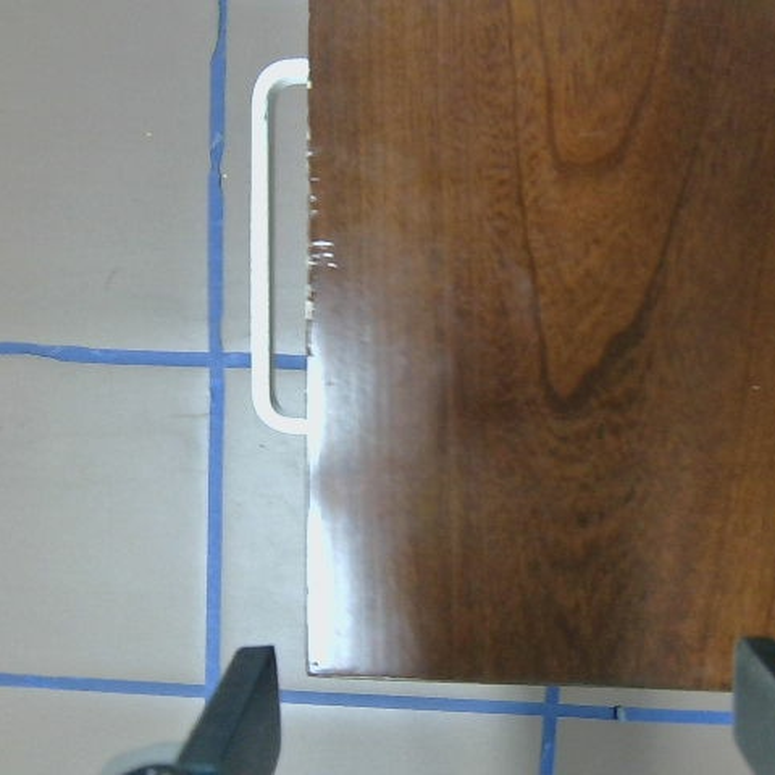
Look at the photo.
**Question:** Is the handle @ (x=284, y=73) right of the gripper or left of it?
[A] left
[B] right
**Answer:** [A] left

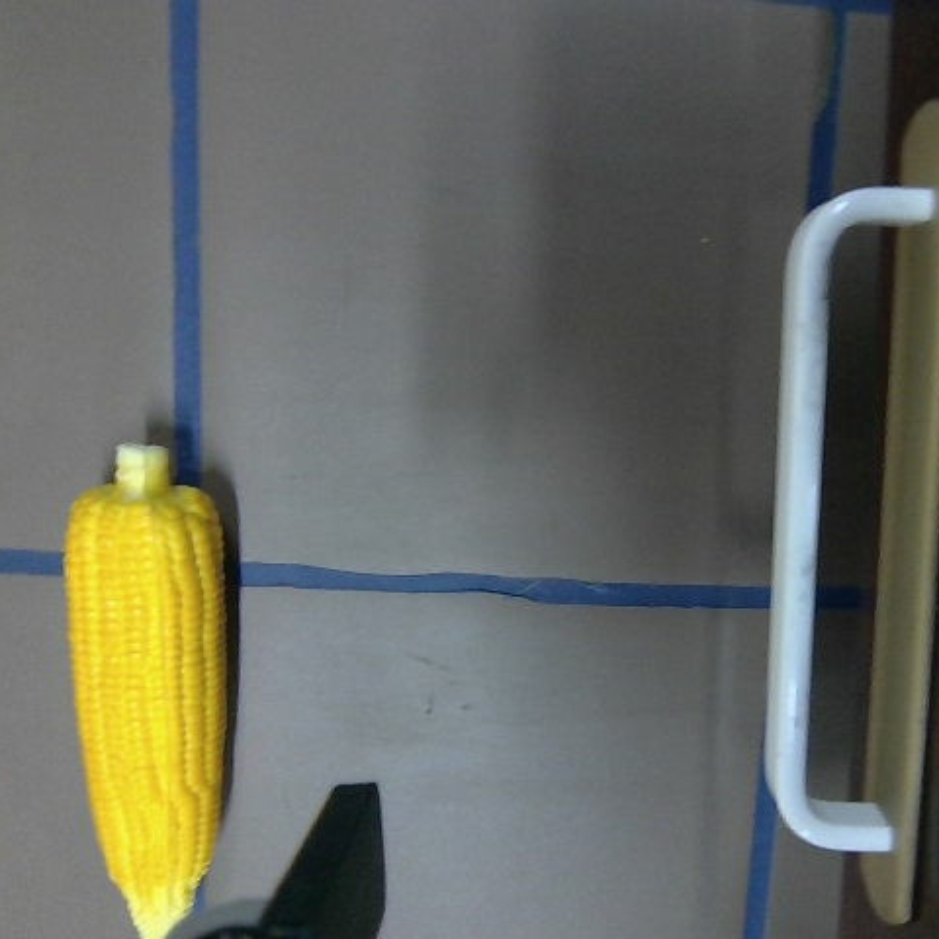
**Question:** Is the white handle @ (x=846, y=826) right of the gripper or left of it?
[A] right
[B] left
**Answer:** [A] right

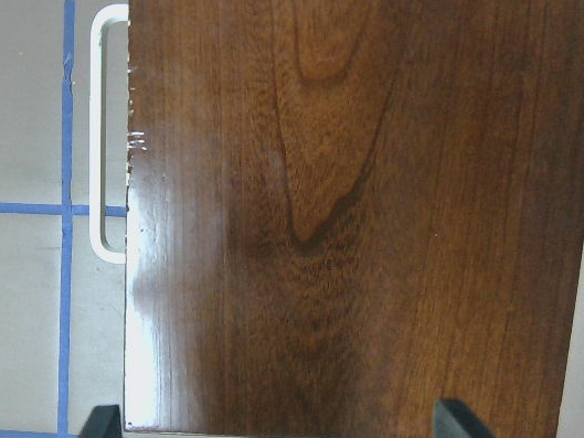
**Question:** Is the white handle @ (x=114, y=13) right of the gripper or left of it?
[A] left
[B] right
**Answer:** [A] left

